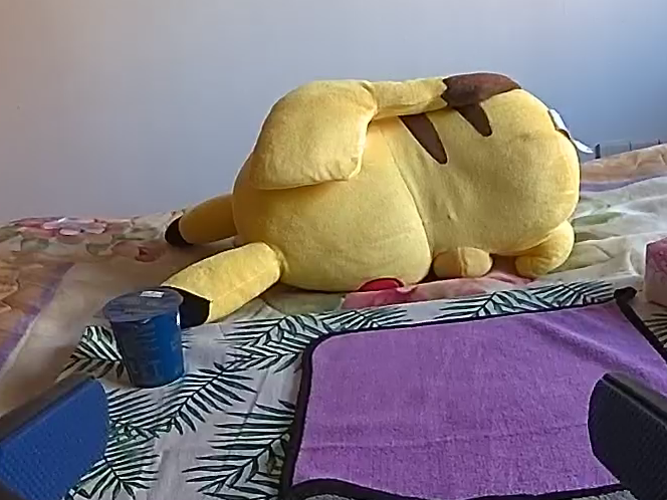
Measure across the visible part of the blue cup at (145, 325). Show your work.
Actual span ≈ 8.1 cm
Opposite edges: (138, 291), (159, 385)
Apparent span = sqrt((159 - 138)^2 + (385 - 291)^2) = 96 px
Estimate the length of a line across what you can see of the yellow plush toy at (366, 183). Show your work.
Actual span ≈ 21.4 cm
Opposite edges: (352, 82), (380, 278)
Apparent span = sqrt((380 - 352)^2 + (278 - 82)^2) = 198 px
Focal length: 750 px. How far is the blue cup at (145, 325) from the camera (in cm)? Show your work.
Depth = focal length * actual span / apparent span = 750 * 8.1 / 96 = 63.3 cm
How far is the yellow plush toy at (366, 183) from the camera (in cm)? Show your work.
Depth = focal length * actual span / apparent span = 750 * 21.4 / 198 = 81.1 cm
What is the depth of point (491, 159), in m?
0.788
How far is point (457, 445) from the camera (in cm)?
47.1
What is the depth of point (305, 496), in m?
0.384
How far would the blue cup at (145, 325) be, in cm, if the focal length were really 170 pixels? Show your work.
Depth = focal length * actual span / apparent span = 170 * 8.1 / 96 = 14.3 cm
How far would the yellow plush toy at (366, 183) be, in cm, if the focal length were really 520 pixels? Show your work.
Depth = focal length * actual span / apparent span = 520 * 21.4 / 198 = 56.2 cm
